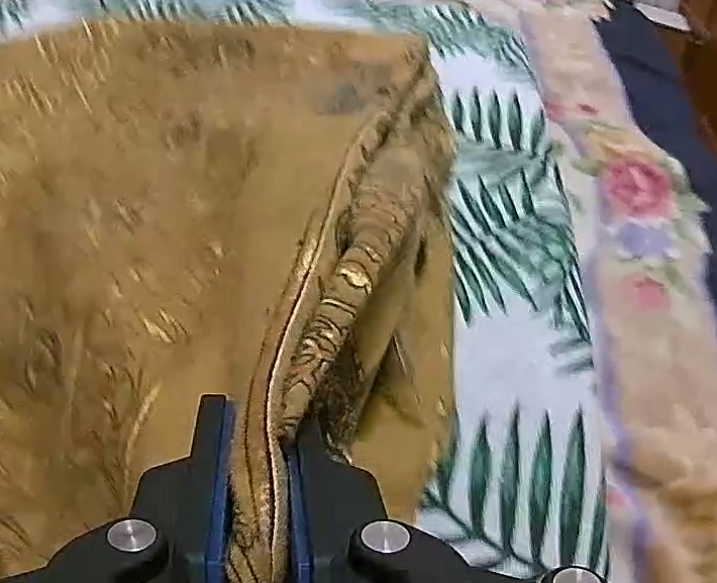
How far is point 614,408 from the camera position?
54.2 centimetres

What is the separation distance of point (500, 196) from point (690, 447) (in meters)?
0.336

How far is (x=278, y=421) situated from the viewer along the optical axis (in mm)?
98

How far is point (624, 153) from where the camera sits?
2.720 feet

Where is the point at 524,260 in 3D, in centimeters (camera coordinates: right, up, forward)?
(8.3, 1.5, 30.5)

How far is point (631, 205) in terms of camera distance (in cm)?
74.6

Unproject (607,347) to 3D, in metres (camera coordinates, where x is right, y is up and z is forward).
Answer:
(0.249, -0.056, 0.594)

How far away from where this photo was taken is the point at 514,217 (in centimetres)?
32.7

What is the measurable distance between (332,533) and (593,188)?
76.3 cm

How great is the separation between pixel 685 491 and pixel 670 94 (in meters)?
0.787

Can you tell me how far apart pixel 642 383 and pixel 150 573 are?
58.2 centimetres

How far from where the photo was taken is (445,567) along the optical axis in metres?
0.072

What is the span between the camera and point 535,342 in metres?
0.271

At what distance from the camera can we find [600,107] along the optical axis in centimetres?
91.8

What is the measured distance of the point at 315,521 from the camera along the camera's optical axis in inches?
3.20

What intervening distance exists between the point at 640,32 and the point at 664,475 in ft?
3.408

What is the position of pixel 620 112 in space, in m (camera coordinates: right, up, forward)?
(0.426, 0.274, 0.917)
